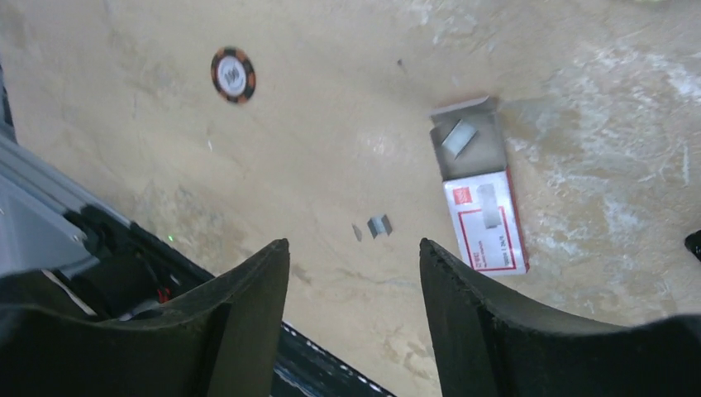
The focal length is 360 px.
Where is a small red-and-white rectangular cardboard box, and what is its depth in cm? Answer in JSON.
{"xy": [473, 165], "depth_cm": 21.1}
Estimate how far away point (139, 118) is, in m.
0.328
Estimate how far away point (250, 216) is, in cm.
31.8
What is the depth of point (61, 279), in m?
0.324
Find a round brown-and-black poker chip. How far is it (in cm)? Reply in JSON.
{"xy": [232, 68], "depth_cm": 26.2}
